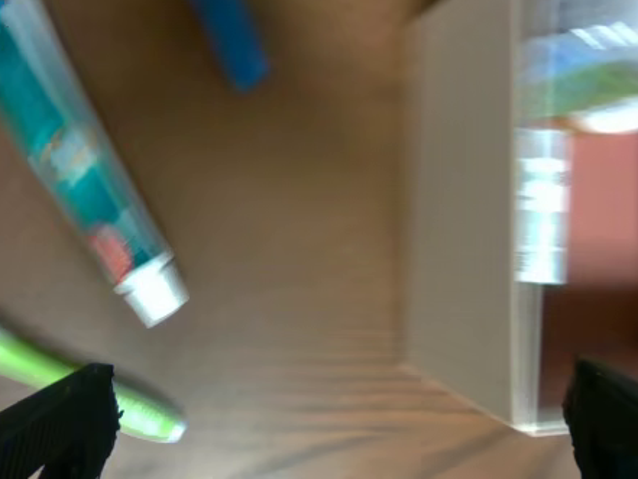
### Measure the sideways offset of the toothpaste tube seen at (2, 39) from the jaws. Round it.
Close to 13 cm left.

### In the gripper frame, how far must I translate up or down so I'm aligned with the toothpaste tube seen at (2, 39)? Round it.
Go 5 cm up.

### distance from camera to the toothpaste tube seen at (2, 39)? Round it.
19 cm, roughly.

